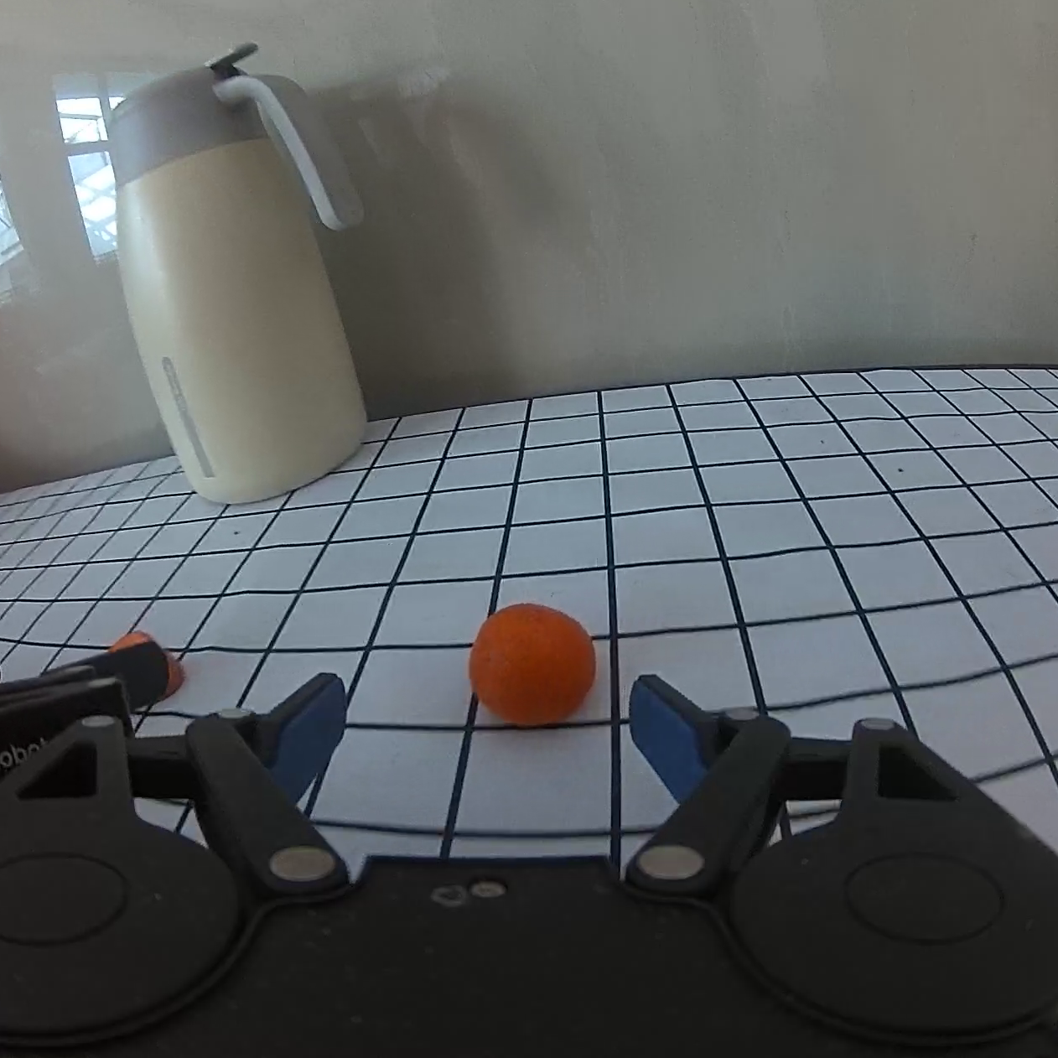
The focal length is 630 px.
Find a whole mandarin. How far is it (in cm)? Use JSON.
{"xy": [531, 675], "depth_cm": 17.8}
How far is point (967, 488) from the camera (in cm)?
24.3
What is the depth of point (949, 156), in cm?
29.8
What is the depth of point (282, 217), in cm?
31.2
